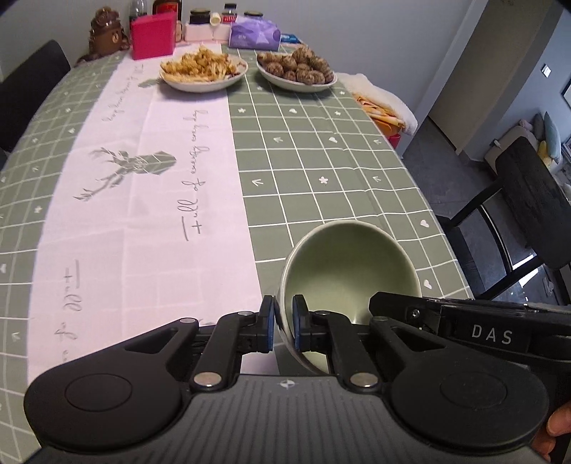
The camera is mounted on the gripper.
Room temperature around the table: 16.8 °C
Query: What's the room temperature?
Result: 16.8 °C
Query: What's the range from the camera to the spot at column 431, row 351?
Result: Its depth is about 65 mm.
Query: Calculate the distance from the green checked tablecloth at column 321, row 150 to the spot at column 381, row 53.
Result: They're about 919 mm apart.
Query: the green checked tablecloth at column 321, row 150 vs the spot at column 434, row 75, which is further away
Result: Looks like the spot at column 434, row 75.
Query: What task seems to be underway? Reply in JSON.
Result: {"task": "holding or moving a pale green cylindrical container over a dining table"}
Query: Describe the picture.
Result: A black gripper holds a pale green cylindrical container over a table with a checked cloth, a white runner and two plates of food at the far end.
Query: Nearer to camera: the spot at column 381, row 53, or the spot at column 121, row 110?
Result: the spot at column 121, row 110
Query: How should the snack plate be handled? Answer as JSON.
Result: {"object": "plate of snacks", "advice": "keep it level and move it slowly so nothing spills"}
